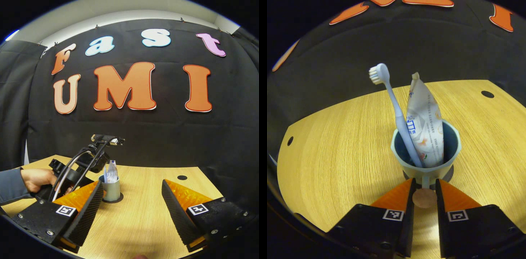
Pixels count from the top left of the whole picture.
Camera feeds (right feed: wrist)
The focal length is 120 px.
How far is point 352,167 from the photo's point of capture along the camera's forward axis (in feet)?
0.81

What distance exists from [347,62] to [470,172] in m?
0.51

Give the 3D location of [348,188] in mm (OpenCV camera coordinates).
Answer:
(-118, 145, 210)

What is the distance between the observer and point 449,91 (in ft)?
1.23

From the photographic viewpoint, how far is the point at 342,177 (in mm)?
234

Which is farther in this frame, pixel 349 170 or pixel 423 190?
pixel 349 170

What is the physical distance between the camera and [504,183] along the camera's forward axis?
0.13 metres

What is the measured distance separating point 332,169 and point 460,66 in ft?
2.02

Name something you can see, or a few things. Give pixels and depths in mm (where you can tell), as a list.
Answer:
- coaster (448, 174)
- cup (426, 173): 114 mm

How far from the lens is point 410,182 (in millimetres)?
129

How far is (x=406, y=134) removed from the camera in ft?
0.41

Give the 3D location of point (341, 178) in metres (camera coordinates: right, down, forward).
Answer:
(-0.142, 0.128, 0.233)

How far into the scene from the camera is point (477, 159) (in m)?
0.18

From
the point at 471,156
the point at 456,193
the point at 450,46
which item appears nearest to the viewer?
the point at 456,193

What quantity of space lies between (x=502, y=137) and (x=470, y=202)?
0.827 feet

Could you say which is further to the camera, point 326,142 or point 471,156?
point 326,142

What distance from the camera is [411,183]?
0.13m

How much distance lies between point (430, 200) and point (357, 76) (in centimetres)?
46.1
